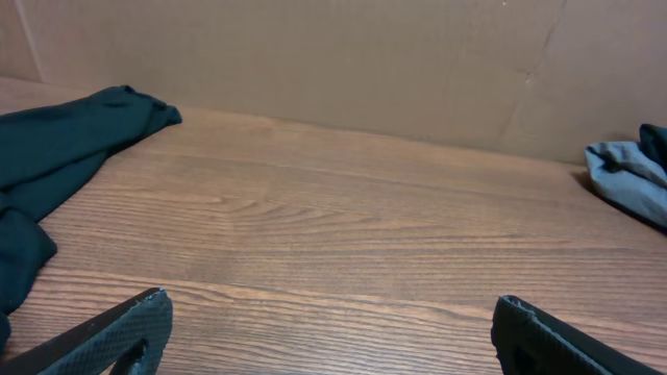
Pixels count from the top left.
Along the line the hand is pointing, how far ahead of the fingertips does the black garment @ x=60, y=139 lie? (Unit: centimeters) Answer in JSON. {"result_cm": 29.5}
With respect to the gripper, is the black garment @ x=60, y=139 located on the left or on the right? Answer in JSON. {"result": "left"}
